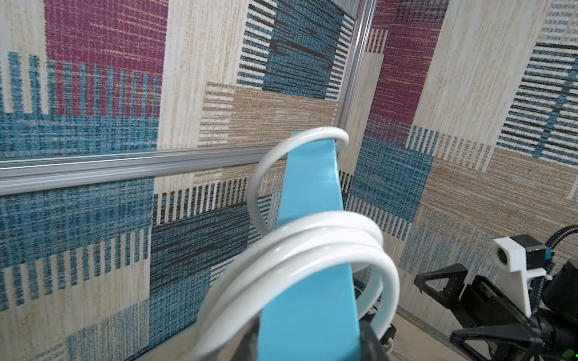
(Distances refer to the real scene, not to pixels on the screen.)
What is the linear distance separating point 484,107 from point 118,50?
2.404ft

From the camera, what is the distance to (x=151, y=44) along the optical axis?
39.5 cm

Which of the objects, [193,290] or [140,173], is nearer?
[140,173]

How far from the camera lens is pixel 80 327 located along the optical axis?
1.495 feet

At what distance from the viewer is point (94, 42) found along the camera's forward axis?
0.349m

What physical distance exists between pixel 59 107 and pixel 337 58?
0.622 meters

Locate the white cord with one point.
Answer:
[326, 229]

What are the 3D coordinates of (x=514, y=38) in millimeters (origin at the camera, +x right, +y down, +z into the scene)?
(503, -297, 574)

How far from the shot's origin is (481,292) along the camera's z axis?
0.383 meters

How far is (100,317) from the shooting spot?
47.8 cm

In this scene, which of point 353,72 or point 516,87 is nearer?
point 516,87

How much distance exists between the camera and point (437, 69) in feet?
2.234

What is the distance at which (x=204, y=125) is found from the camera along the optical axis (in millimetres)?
509

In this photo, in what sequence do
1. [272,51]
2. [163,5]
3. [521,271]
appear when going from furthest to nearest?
[272,51], [163,5], [521,271]

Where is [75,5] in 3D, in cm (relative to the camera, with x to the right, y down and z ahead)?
(-23.5, -18.1, 32.3)

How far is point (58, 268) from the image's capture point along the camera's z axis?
0.406 meters

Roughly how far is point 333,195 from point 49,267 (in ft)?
1.433

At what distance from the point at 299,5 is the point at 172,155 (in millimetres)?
395
